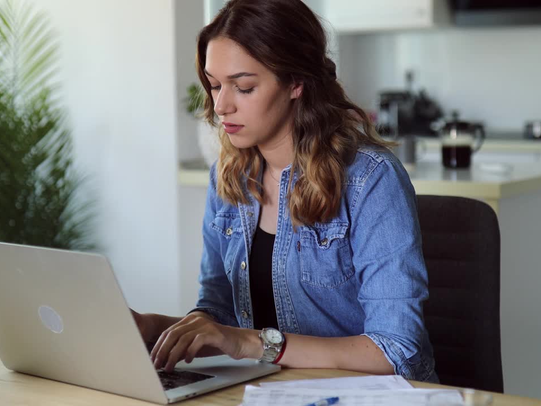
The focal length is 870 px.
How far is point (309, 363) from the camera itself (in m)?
1.27

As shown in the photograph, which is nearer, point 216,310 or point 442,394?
point 442,394

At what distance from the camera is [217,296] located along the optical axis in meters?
1.68

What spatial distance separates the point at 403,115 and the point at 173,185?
83.6 inches

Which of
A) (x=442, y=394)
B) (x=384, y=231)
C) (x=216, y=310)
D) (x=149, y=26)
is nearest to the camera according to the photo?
(x=442, y=394)

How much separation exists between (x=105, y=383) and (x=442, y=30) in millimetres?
4332

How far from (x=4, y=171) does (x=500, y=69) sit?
2.93m

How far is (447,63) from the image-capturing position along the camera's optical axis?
513 centimetres

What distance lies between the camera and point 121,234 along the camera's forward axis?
357 cm

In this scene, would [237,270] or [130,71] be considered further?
[130,71]

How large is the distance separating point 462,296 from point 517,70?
3580 mm

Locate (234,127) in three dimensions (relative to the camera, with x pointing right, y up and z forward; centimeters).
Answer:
(-6, 13, 150)

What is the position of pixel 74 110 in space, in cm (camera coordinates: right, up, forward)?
(-81, 38, 361)

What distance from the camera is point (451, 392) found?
1065 mm

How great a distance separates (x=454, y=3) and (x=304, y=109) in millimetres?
3626

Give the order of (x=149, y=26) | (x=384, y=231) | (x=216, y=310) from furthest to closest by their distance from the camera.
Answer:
(x=149, y=26)
(x=216, y=310)
(x=384, y=231)

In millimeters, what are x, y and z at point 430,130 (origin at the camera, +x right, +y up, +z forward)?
(943, 428, 5081)

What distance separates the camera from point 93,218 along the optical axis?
3.63m

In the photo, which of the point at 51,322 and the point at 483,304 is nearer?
the point at 51,322

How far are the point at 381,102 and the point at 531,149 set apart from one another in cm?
99

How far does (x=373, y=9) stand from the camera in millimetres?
4958

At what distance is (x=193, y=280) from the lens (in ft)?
11.2

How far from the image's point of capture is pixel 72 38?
3.58 metres
